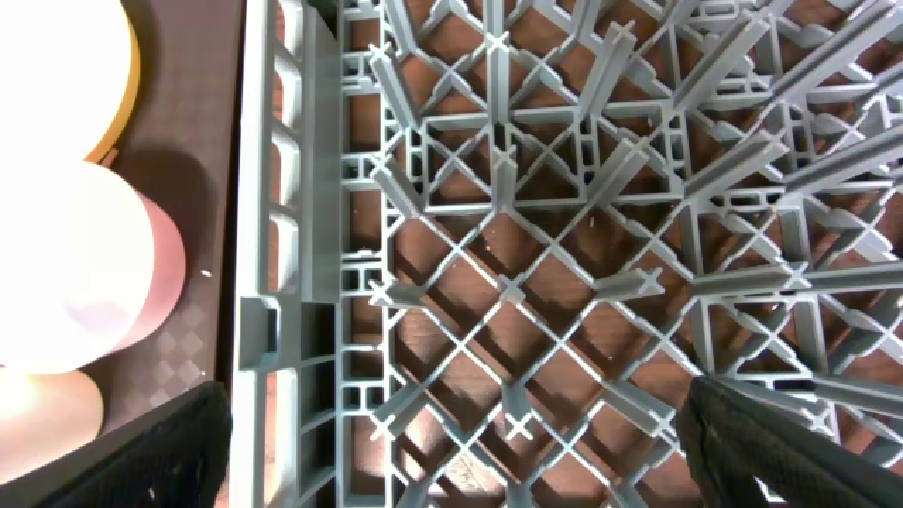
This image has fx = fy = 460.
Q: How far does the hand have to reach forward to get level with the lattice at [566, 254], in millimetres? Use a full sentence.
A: The forward offset of the lattice at [566, 254] from the gripper's fingertips along the tool axis is 161 millimetres.
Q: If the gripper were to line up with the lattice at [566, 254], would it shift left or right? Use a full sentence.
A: With the gripper as reference, the lattice at [566, 254] sits to the right.
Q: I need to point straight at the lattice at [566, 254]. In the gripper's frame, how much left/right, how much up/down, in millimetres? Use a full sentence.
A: Aligning the claw with the lattice at [566, 254] in gripper coordinates takes 66 millimetres right and 37 millimetres down.
